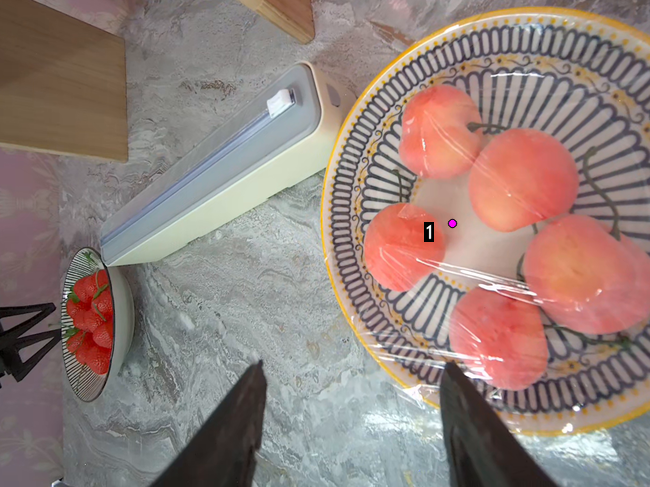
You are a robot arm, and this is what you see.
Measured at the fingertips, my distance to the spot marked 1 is 0.139 m.
